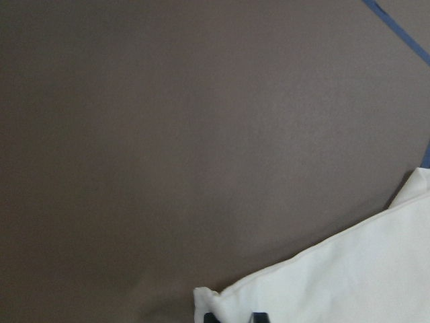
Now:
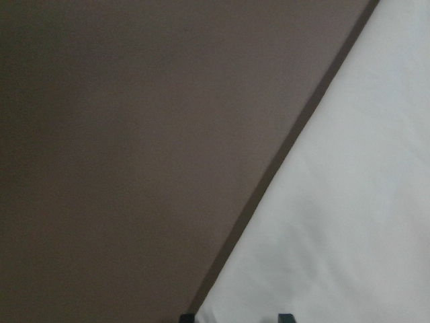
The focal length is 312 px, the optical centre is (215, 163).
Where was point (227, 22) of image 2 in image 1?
out of view
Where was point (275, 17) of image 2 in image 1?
out of view
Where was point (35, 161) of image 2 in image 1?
out of view
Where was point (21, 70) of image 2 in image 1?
out of view
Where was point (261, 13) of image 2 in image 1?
out of view
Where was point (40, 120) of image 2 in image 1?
out of view
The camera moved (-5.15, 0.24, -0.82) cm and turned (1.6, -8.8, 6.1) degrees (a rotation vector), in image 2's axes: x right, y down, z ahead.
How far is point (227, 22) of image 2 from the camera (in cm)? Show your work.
In image 1: out of view, so can't triangulate
Depth ≈ 20.4 cm
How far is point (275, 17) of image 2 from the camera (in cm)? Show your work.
In image 1: out of view, so can't triangulate
Depth ≈ 21.1 cm
